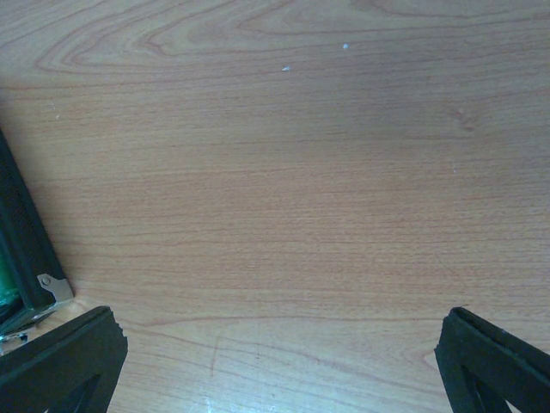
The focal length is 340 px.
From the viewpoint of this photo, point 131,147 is 0.227 m away.
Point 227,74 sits 0.210 m from the camera.
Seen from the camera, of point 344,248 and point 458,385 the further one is point 344,248.
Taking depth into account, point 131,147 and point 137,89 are 0.040 m apart.
